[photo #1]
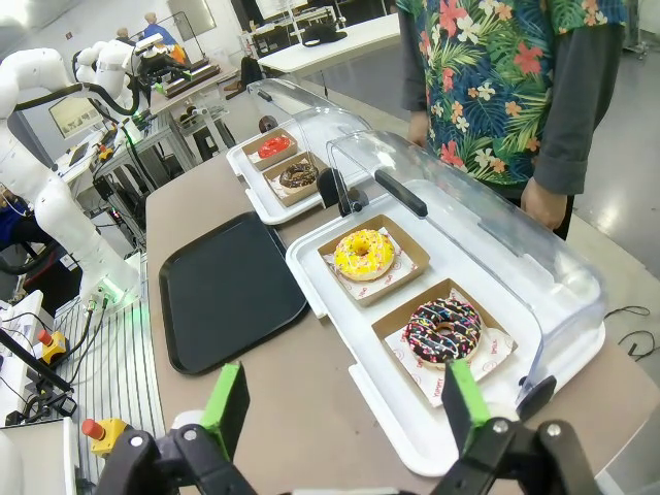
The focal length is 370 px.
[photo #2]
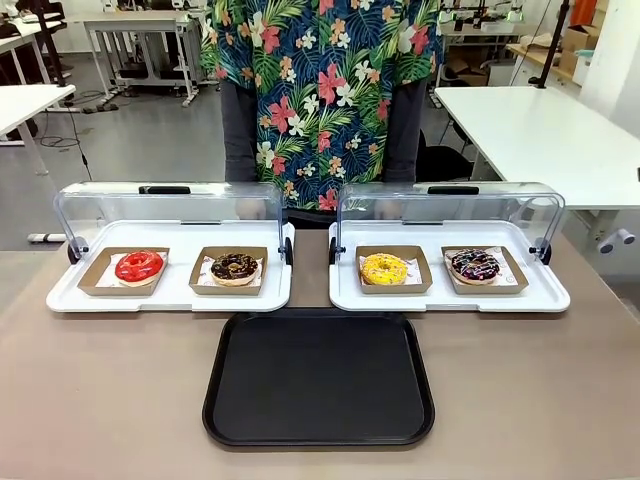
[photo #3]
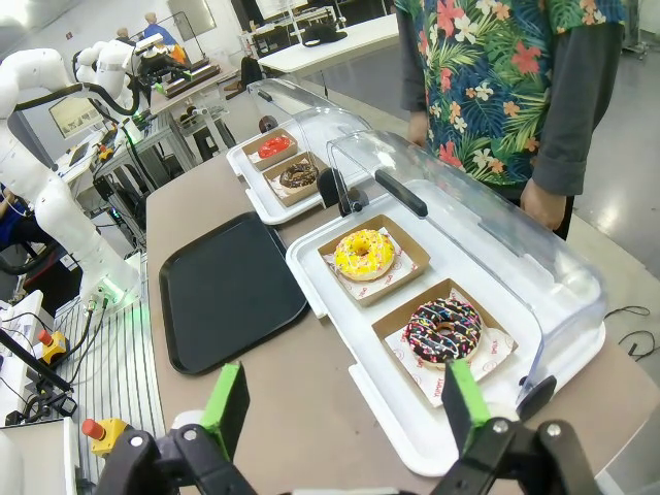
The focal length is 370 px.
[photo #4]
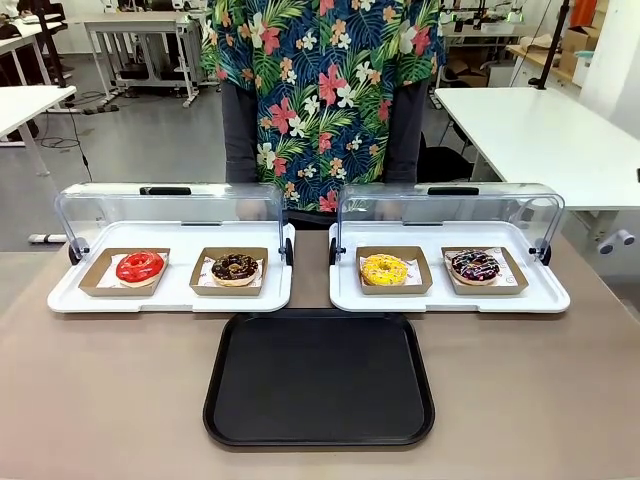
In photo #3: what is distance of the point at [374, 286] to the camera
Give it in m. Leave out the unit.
0.55
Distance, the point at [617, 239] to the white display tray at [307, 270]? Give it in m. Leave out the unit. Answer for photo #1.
1.52
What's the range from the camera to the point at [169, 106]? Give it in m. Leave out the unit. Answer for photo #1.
1.77
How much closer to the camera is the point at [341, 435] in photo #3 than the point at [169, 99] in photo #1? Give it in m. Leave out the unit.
1.47
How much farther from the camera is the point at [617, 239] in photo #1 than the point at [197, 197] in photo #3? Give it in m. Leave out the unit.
0.39
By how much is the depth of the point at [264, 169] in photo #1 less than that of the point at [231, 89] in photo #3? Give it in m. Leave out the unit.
3.09
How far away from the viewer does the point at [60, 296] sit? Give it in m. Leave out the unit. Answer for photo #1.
1.70
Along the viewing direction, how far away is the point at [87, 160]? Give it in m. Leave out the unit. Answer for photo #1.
2.03
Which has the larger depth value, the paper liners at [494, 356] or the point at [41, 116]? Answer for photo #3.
point at [41, 116]
